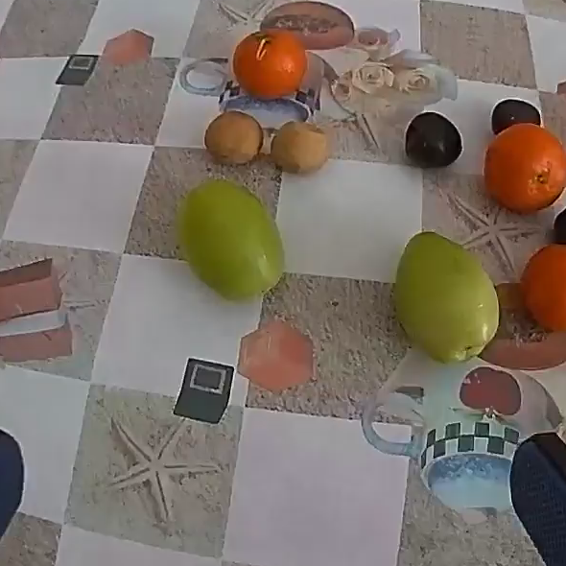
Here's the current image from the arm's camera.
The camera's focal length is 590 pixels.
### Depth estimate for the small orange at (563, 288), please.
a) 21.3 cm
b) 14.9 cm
a

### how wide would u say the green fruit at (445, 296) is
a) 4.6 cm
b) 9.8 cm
a

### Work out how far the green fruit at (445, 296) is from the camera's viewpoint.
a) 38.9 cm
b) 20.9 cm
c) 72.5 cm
b

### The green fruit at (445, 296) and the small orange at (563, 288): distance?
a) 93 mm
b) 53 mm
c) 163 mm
b

